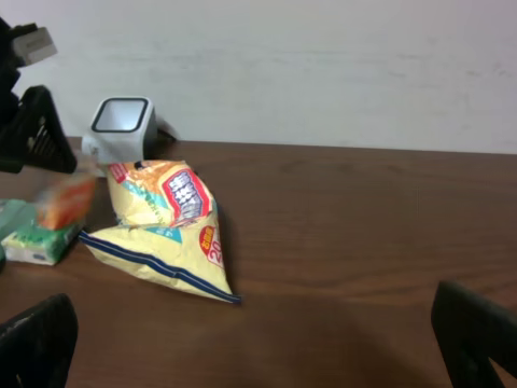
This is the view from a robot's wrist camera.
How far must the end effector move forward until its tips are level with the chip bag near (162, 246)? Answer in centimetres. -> Along where the gripper points, the separation between its tips and the chip bag near (162, 246) is 16.2 centimetres.
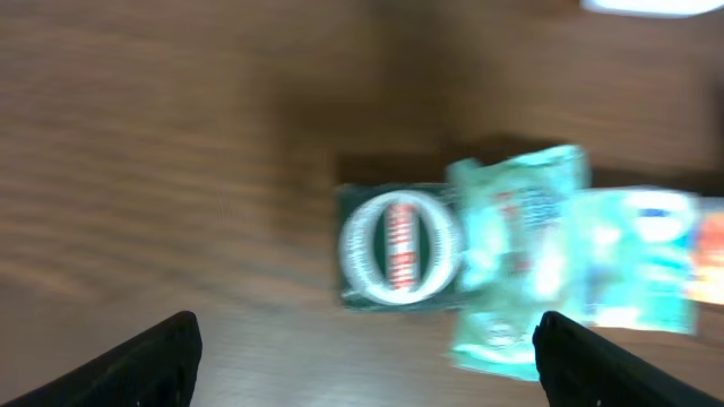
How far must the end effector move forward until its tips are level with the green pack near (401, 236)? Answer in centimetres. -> Along where the gripper points, the separation between its tips and the green pack near (401, 236) is 8.6 centimetres.
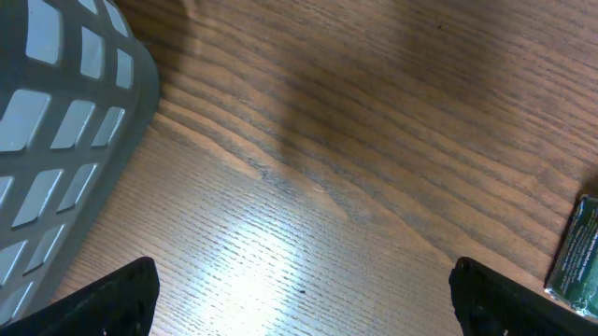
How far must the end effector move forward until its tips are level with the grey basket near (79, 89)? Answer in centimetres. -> Along where the gripper points, the separation between its tips and the grey basket is 5.2 centimetres.
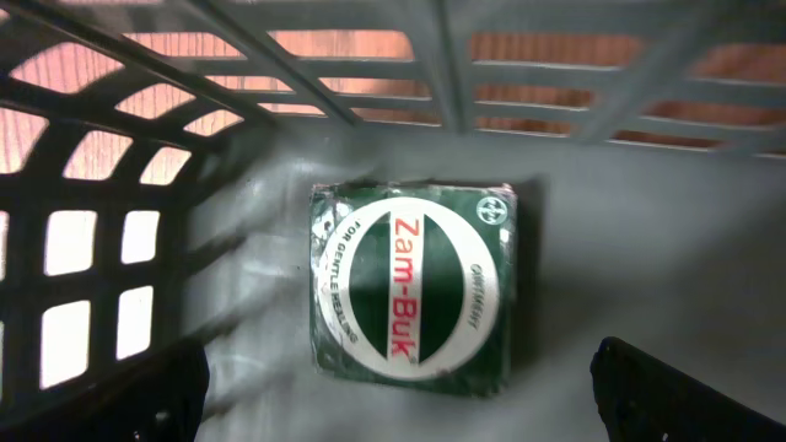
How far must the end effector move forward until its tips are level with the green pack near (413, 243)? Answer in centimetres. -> Along where the gripper points, the separation between its tips and the green pack is 4.0 centimetres.
